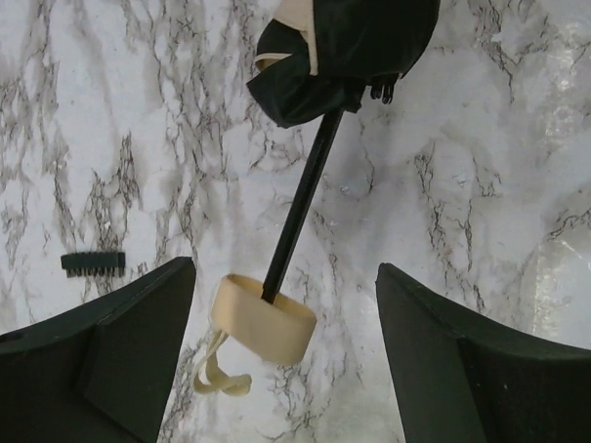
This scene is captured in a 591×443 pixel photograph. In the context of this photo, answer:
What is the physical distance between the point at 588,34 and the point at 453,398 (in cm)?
26.0

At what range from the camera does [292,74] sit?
15.0 centimetres

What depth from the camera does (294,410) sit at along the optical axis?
0.304 meters

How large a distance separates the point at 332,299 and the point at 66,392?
0.235 meters

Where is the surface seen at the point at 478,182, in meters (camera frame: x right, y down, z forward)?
(0.122, -0.026, 0.254)

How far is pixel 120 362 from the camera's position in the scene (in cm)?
9.0

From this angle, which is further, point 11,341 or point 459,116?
point 459,116

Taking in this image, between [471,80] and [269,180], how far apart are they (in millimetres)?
161

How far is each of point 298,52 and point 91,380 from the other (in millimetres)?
129

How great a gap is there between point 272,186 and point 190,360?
17.2cm

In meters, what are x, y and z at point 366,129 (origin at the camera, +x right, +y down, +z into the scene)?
(0.052, -0.067, 0.279)

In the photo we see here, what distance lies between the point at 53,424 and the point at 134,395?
1.21 inches

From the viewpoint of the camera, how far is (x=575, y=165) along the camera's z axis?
234 millimetres

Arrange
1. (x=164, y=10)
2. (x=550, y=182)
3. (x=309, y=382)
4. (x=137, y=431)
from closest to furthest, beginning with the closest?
(x=137, y=431), (x=550, y=182), (x=309, y=382), (x=164, y=10)

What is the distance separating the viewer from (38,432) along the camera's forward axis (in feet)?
0.215

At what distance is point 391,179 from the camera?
0.274 metres

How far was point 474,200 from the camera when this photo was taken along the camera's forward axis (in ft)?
0.835

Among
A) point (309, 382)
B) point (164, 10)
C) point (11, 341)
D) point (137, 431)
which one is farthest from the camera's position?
point (164, 10)

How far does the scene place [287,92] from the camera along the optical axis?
0.152 m

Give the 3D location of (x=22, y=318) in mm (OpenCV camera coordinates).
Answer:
(-300, 107, 418)

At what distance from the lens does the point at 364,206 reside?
28.1cm

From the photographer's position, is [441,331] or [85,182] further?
[85,182]

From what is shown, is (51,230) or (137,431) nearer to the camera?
(137,431)
